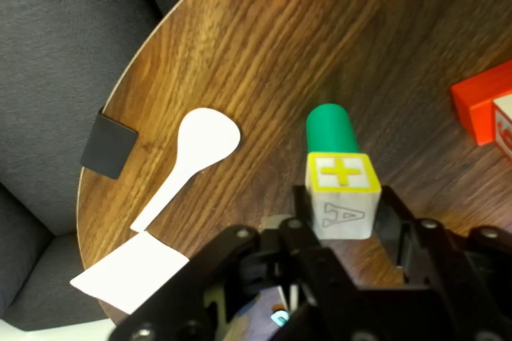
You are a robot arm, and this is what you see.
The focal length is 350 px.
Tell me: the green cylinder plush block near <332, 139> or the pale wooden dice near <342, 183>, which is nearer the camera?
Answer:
The pale wooden dice
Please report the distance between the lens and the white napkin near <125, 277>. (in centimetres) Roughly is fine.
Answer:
34 centimetres
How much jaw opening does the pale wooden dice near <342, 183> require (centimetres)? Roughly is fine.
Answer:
3 centimetres
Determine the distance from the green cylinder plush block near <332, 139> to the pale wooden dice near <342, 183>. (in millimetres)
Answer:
44 millimetres
